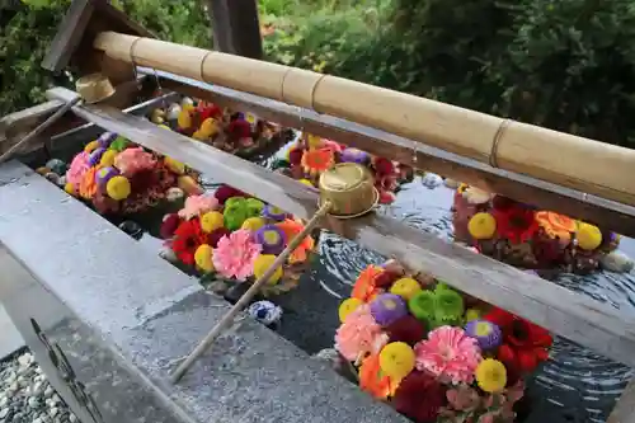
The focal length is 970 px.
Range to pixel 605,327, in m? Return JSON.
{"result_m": 1.12}
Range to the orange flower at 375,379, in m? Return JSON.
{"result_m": 1.26}
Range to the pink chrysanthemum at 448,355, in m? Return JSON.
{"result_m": 1.24}
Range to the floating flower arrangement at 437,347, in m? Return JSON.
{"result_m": 1.26}
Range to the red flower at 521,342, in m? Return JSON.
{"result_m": 1.28}
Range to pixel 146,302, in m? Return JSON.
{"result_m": 1.41}
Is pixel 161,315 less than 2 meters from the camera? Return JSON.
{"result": true}
